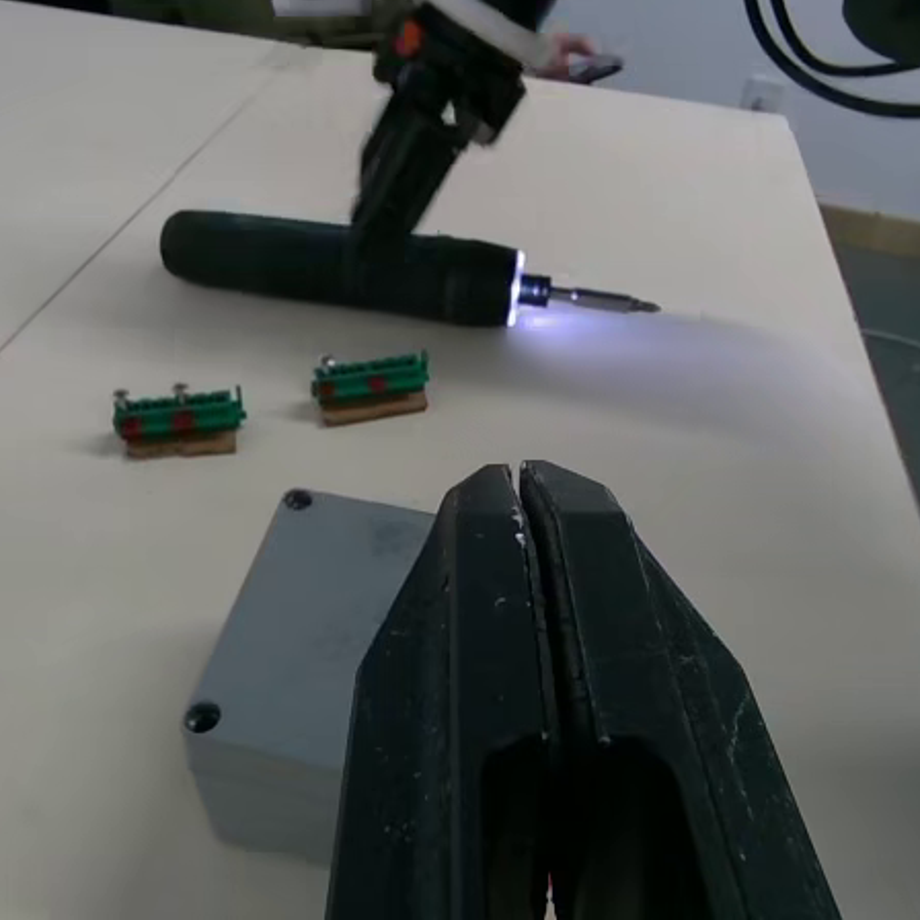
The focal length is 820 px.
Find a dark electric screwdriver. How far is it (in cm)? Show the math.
Position in the image: (458, 282)
Opposite edges: (160, 238), (656, 309)
Span in the image = √((656 − 160)² + (309 − 238)²) = 501 px
Physical span ≈ 25.1 cm
Depth = focal length × physical span ÷ span in the image = 820 × 25.1 ÷ 501 = 41.1 cm
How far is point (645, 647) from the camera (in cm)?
6.3
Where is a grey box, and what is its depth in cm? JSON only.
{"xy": [265, 723], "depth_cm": 17.8}
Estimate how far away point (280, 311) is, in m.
0.394
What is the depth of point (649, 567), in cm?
7.1
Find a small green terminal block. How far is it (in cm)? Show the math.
Position in the image: (187, 422)
Opposite edges: (113, 423), (245, 417)
Span in the image = √((245 − 113)² + (423 − 417)²) = 132 px
Physical span ≈ 4.9 cm
Depth = focal length × physical span ÷ span in the image = 820 × 4.9 ÷ 132 = 30.4 cm
